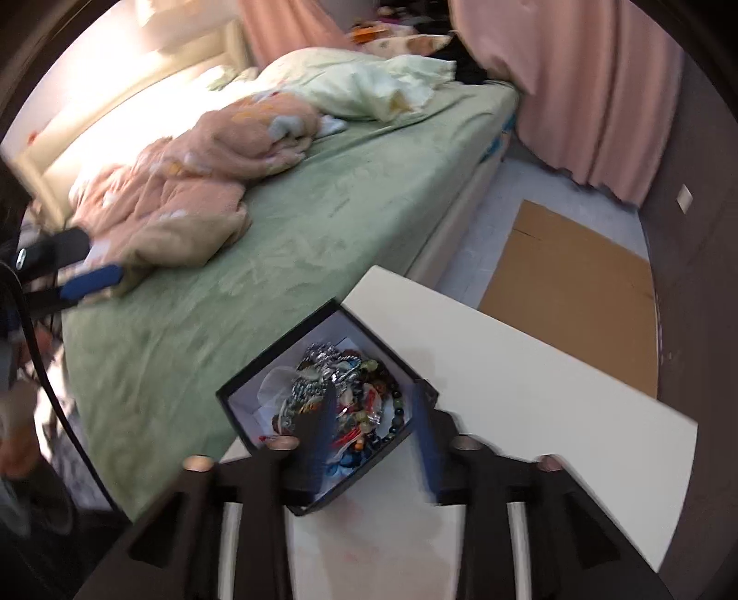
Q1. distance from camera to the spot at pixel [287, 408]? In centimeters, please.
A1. 20

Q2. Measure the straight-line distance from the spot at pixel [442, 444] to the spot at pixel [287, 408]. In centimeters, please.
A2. 15

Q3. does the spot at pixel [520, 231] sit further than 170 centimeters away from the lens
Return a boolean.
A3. False

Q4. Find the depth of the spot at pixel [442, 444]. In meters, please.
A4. 0.08

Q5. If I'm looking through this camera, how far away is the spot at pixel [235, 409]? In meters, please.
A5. 0.18

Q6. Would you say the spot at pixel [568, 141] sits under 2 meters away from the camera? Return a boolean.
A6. True

